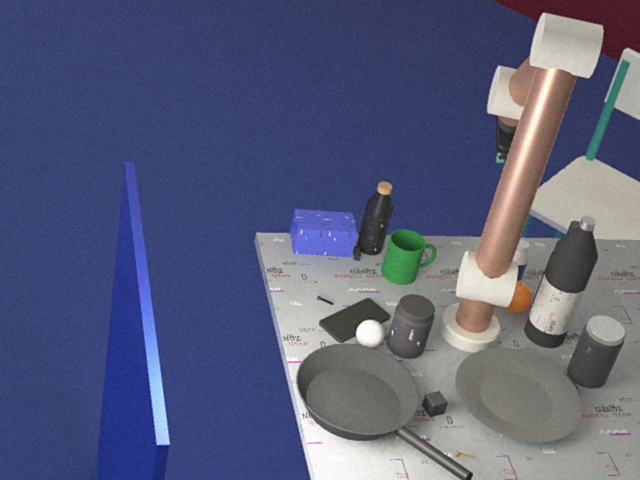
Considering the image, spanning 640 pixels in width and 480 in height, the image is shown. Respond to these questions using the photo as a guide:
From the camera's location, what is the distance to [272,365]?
344.4cm

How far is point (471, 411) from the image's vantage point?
7.517 feet

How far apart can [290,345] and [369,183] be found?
1956 millimetres

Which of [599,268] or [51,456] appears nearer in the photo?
[599,268]

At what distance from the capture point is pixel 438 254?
2702mm

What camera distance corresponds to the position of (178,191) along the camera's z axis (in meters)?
4.029

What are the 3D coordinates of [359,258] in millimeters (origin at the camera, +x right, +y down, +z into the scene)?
(88, 41, 2625)

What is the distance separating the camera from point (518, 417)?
2323 mm

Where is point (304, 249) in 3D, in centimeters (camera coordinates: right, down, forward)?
(-3.4, 2.1, 260.5)

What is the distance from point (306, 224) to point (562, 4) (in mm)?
3274

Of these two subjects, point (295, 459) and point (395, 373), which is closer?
point (395, 373)

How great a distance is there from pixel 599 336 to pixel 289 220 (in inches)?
71.00

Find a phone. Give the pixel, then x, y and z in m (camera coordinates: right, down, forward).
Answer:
(352, 319), at (0.068, 0.165, 2.459)

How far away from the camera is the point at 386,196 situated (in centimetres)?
257.6

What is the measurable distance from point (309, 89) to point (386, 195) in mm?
2210

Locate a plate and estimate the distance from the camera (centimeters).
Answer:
(518, 394), 237.5 centimeters

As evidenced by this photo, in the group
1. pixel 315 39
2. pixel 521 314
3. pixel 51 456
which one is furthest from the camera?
pixel 315 39

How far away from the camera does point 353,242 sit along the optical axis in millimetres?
2609

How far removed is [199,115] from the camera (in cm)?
442.6
